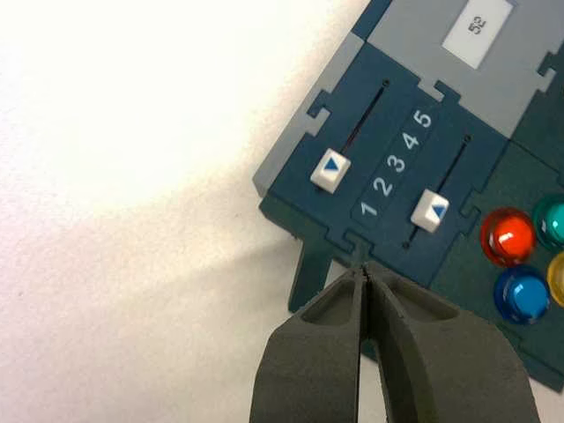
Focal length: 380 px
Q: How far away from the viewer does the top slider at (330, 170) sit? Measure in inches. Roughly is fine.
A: 7 in
